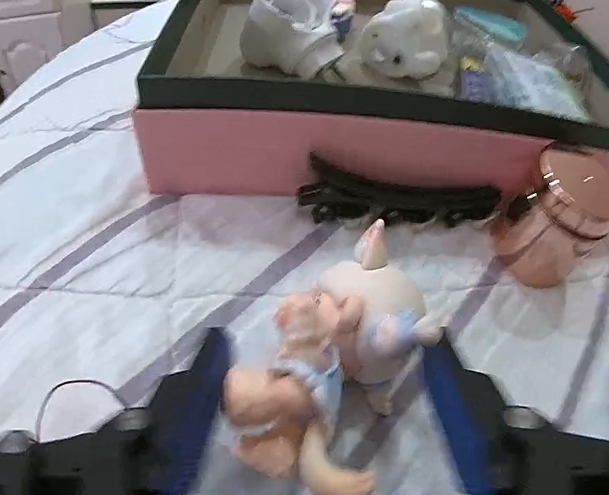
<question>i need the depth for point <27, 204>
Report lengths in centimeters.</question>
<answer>16.3</answer>
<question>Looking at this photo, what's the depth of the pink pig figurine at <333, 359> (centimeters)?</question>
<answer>9.6</answer>
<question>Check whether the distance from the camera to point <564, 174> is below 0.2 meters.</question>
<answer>Yes</answer>
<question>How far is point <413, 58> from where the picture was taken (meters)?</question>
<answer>0.225</answer>
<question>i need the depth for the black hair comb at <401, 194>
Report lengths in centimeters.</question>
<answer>17.2</answer>
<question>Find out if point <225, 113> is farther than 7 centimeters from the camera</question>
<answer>Yes</answer>
